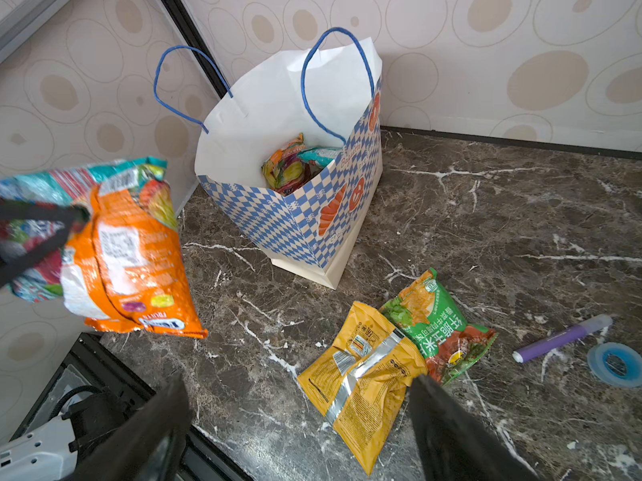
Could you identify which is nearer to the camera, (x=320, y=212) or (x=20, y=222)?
(x=20, y=222)

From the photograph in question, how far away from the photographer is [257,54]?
2.220 ft

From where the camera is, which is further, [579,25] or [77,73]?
[77,73]

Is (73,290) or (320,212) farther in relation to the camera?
(320,212)

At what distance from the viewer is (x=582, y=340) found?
16.27 inches

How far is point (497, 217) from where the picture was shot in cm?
51.6

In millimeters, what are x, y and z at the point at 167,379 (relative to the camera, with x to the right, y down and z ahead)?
(-313, 264, 526)

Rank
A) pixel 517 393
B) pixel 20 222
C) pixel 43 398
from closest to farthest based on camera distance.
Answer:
1. pixel 20 222
2. pixel 517 393
3. pixel 43 398

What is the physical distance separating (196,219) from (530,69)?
752mm

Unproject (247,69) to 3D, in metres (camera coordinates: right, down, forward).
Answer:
(-0.207, -0.441, 0.730)

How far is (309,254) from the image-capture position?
0.408m

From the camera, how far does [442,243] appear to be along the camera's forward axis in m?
0.519

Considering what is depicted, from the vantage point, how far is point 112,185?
0.689ft

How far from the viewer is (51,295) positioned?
0.223 m

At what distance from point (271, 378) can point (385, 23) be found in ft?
2.129

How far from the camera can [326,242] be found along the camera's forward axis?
0.404 metres

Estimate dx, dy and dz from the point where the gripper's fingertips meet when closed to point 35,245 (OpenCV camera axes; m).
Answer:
(-0.220, -0.046, 0.101)

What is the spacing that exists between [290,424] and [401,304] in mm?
262

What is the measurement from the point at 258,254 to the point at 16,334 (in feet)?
1.716

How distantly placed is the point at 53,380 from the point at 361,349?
0.726m

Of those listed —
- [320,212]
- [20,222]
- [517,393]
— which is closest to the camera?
[20,222]

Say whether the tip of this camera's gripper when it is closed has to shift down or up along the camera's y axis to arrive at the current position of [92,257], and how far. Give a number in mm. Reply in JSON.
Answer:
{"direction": "up", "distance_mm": 38}

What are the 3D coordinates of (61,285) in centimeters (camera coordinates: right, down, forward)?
(-23.2, 3.7, 22.1)

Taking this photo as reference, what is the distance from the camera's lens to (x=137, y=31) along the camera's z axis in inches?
22.64

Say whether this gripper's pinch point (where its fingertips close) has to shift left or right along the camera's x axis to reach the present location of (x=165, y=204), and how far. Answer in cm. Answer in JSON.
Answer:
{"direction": "left", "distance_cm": 12.5}

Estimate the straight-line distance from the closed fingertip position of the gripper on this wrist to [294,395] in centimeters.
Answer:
42.2

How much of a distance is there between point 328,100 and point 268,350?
17.45 inches
